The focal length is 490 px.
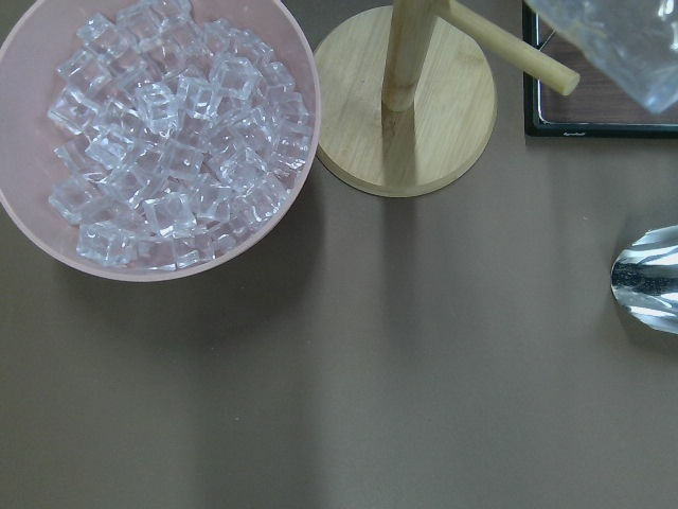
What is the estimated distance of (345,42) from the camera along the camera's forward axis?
380 millimetres

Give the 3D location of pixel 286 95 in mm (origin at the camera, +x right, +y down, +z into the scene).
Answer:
(-36, -105, 327)

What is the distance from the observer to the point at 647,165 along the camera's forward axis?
378 mm

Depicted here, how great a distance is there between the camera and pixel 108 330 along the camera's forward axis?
367 mm

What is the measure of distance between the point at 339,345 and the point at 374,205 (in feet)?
0.36

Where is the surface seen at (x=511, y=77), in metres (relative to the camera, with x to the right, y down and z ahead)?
(0.135, -0.138, 0.388)

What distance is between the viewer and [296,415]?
35.8 cm

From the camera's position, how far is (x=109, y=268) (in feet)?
0.93

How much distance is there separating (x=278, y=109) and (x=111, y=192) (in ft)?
0.40

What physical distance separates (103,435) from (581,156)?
1.365ft

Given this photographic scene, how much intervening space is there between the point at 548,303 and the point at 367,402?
0.504 ft

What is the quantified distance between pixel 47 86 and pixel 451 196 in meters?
0.29

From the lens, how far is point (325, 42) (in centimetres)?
37.9

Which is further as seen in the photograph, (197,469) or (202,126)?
(197,469)

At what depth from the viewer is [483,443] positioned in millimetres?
355

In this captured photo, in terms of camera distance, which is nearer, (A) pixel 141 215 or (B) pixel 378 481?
(A) pixel 141 215

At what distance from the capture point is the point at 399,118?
37.2cm

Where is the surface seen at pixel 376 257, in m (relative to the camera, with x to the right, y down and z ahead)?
(0.028, 0.003, 0.372)

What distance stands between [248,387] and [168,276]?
126mm

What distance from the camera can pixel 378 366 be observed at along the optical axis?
0.36 m

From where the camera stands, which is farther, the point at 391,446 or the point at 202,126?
the point at 391,446
